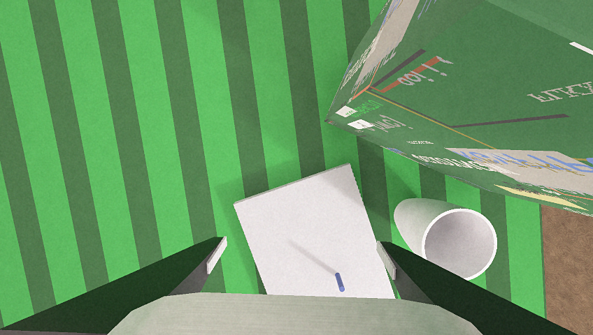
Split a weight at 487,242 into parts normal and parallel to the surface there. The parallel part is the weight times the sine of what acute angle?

~90 deg

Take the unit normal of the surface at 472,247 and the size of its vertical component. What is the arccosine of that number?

~88 deg

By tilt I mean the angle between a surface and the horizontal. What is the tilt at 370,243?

~0 deg

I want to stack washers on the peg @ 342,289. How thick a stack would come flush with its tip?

~3 cm

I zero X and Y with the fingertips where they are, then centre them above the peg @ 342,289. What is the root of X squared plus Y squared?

~9 cm

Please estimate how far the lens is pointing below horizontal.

~85 deg

